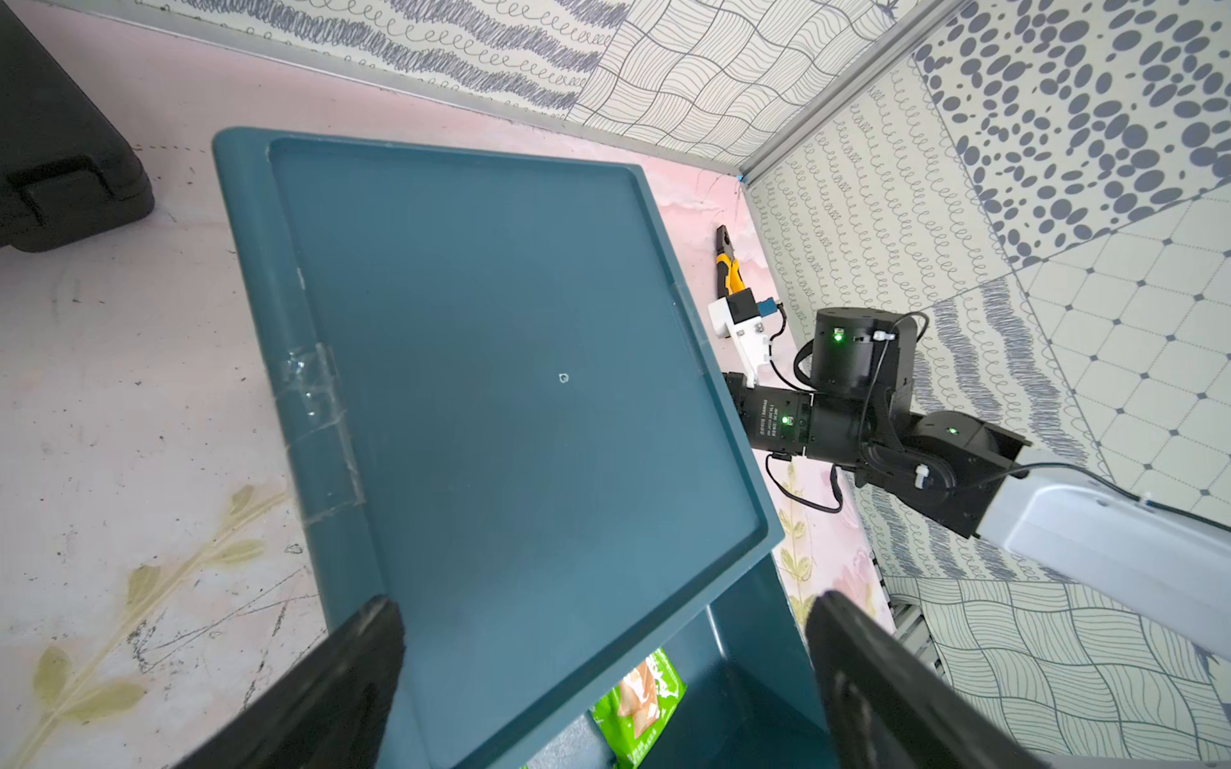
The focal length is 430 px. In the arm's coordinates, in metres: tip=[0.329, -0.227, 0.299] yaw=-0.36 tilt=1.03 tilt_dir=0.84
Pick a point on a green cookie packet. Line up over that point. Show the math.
Green cookie packet: pixel (635, 711)
Going straight down, the gripper lands at: (515, 612)
Error right in the image: about 0.084 m
Error up in the image: about -0.041 m
Image right, in the arm's axes = (cos(yaw), sin(yaw)) = (cos(-0.36), sin(-0.36)) = (0.936, -0.352)
Image up, in the arm's axes = (-sin(yaw), cos(yaw)) = (0.352, 0.936)
Move = error right * image right + error up * image up = 0.084 * (0.936, -0.352) + (-0.041) * (0.352, 0.936) = (0.064, -0.068) m
New position = tip + move = (0.329, -0.227) + (0.064, -0.068) = (0.393, -0.295) m
Distance to move = sqrt(0.064^2 + (-0.068)^2) = 0.093 m
Lined up before moving (within 0.02 m)? 0.093 >= 0.02, so no
